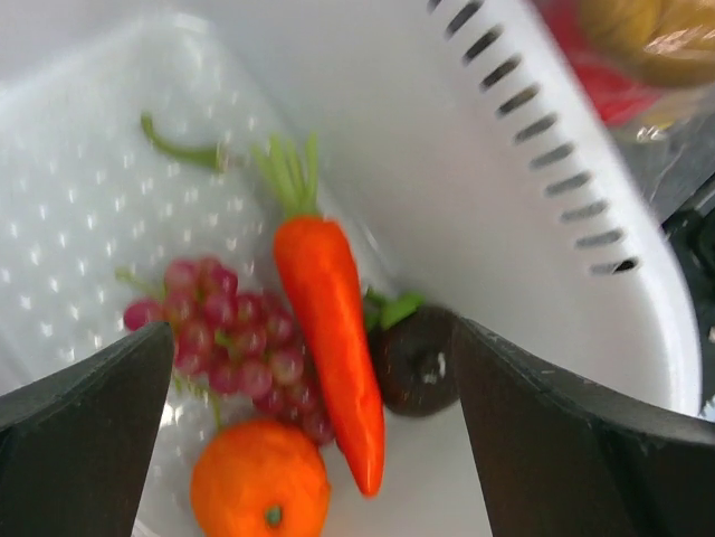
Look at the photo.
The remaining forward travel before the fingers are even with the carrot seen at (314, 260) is 8.0cm.
